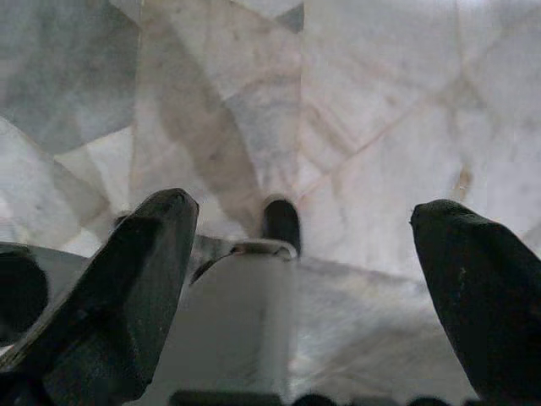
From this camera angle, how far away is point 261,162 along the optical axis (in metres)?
0.632

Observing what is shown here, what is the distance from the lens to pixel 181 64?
64.0cm

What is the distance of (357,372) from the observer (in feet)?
2.047

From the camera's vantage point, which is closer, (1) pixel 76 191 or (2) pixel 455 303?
(2) pixel 455 303

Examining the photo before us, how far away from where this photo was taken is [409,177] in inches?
24.36

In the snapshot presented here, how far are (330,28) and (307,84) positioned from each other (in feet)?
0.357

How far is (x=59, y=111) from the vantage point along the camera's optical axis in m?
0.666

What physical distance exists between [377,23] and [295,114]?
0.219 m

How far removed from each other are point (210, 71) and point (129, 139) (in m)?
0.199

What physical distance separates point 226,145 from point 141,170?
169 millimetres

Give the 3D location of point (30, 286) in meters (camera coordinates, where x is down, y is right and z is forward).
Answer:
(0.084, -0.238, 0.341)

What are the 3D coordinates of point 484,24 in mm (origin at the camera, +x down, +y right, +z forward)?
(-312, 377, 607)

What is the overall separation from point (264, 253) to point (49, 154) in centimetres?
59.8

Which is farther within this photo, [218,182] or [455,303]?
[218,182]

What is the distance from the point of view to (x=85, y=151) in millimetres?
661

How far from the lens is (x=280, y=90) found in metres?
0.627

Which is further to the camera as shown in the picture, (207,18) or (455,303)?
(207,18)

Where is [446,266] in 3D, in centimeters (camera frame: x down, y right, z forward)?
(1.5, 4.2, 8.2)

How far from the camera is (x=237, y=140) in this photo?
634 mm

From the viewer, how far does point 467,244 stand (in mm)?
73

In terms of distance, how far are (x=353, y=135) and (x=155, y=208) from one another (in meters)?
0.581
